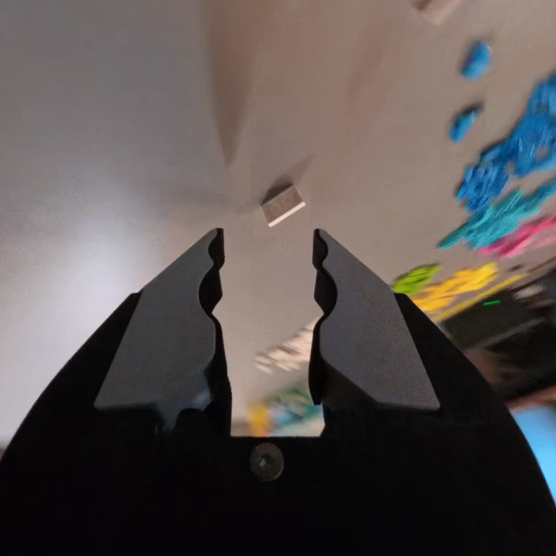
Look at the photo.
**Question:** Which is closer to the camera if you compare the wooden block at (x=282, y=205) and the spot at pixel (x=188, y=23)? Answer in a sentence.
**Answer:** Comparing the wooden block at (x=282, y=205) with the spot at pixel (x=188, y=23), the nearer to the camera is the spot at pixel (x=188, y=23).

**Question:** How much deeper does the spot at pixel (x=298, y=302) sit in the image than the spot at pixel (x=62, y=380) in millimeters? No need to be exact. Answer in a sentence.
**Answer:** From the viewpoint, the spot at pixel (x=298, y=302) is farther than the spot at pixel (x=62, y=380) by approximately 228 mm.

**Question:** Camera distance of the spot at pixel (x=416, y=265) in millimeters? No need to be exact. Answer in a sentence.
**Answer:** The estimated depth of the spot at pixel (x=416, y=265) from the camera is 312 mm.

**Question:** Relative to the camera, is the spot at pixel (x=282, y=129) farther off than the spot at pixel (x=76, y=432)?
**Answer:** Yes

